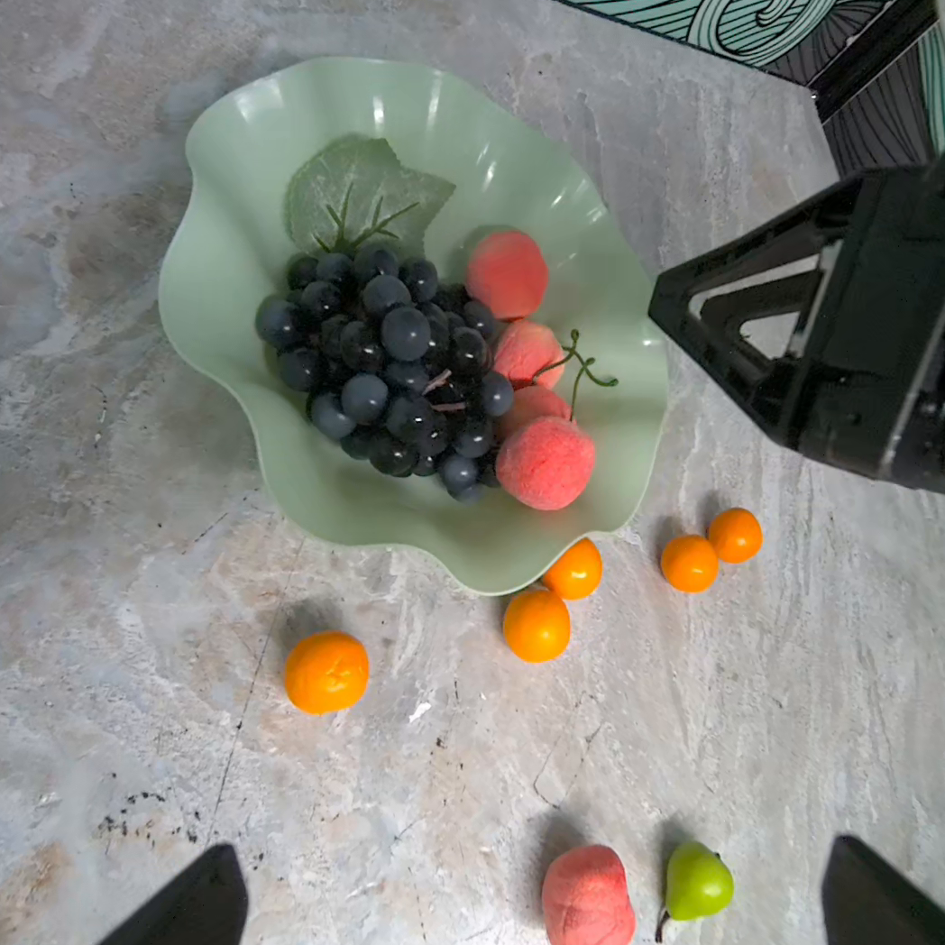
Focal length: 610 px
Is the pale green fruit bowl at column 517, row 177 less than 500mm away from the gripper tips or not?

yes

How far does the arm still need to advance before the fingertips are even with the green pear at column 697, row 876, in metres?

approx. 0.135m

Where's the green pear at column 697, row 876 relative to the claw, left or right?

right

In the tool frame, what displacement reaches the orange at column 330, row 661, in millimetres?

left by 78mm / down by 63mm / forward by 127mm

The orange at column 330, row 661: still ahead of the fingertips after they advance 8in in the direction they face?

no

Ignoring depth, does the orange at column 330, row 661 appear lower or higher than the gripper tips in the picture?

higher

